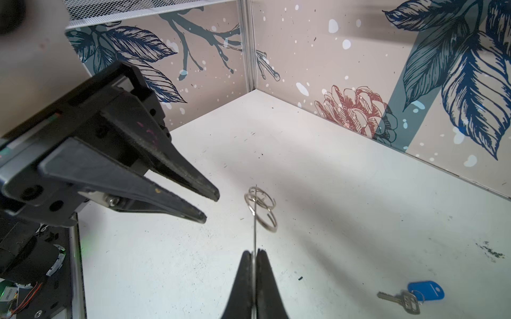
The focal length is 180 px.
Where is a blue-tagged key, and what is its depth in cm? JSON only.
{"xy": [426, 290], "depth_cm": 27.4}
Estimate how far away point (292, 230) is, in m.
0.36
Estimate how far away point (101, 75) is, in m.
0.12
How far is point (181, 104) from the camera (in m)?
0.70
